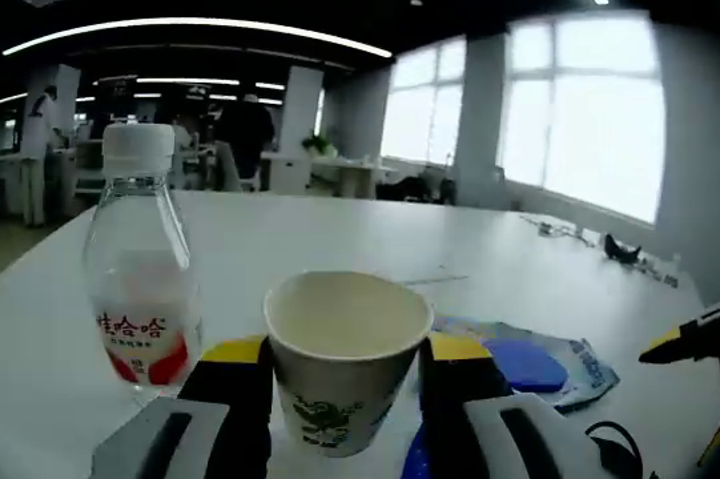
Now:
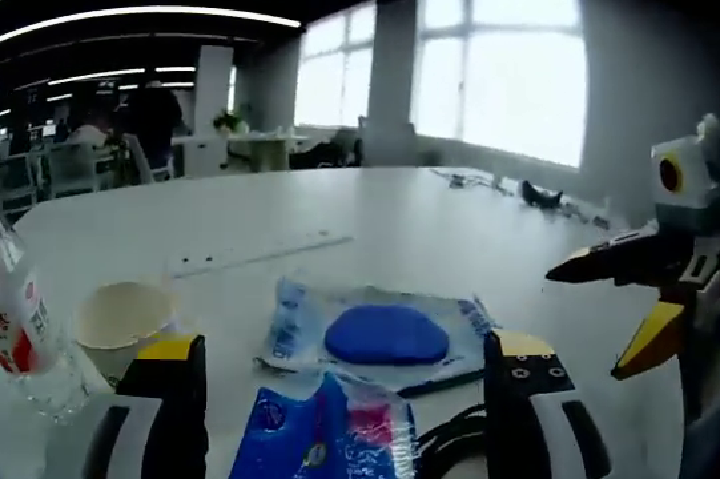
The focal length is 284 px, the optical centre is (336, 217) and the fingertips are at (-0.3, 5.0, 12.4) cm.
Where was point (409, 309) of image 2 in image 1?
[532, 344]
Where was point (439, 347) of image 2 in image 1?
[561, 379]
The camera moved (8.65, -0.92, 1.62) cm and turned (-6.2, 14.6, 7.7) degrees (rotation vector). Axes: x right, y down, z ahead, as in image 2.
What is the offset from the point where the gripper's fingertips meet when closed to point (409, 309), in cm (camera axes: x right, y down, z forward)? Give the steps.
Match in image 1: (532, 344)
Lens distortion: too large to triangulate
Depth ≈ 26.6 cm
Right of the camera ≈ 7.3 cm
Down from the camera ≈ 9.1 cm
From the fingertips = (right, down, depth) - fingertips = (7.3, 9.1, 26.6) - (-0.3, 5.0, 12.4) = (7.6, 4.1, 14.2) cm
Between the fingers? no
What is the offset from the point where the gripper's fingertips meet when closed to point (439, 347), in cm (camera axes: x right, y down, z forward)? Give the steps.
Match in image 1: (561, 379)
Lens distortion: too large to triangulate
Depth ≈ 21.5 cm
Right of the camera ≈ 8.9 cm
Down from the camera ≈ 11.3 cm
From the fingertips = (right, down, depth) - fingertips = (8.9, 11.3, 21.5) - (-0.3, 5.0, 12.4) = (9.2, 6.3, 9.1) cm
Between the fingers? no
